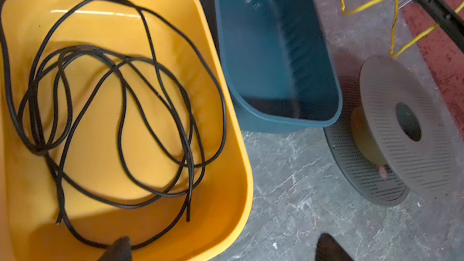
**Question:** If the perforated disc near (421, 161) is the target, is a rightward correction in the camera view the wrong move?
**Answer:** no

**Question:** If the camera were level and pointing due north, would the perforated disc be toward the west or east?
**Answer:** east

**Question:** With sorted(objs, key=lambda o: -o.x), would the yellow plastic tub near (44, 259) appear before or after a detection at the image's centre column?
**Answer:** after

